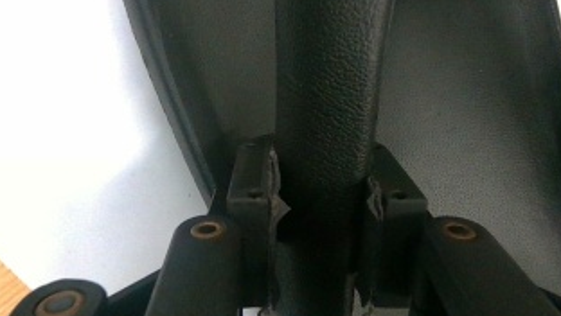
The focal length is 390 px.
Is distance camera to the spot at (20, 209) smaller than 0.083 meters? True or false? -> false
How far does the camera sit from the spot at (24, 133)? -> around 13.0 centimeters
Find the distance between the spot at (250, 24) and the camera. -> around 10.7 centimeters
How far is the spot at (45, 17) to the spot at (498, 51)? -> around 14.2 centimeters
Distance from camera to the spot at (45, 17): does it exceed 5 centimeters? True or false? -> true
